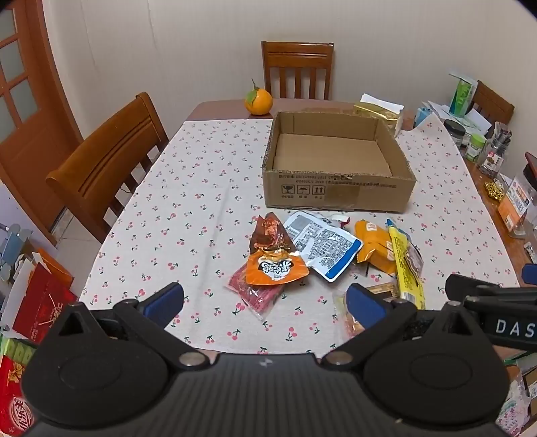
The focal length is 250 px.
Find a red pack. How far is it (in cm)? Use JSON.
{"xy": [255, 292], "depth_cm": 29.7}
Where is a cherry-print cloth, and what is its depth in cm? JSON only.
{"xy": [188, 215], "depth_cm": 41.6}
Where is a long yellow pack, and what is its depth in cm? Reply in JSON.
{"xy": [404, 265], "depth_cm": 28.7}
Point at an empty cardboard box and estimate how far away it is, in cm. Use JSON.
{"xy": [339, 191], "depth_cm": 37.4}
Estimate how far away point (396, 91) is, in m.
1.183
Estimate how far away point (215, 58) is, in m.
1.167
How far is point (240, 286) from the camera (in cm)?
30.3
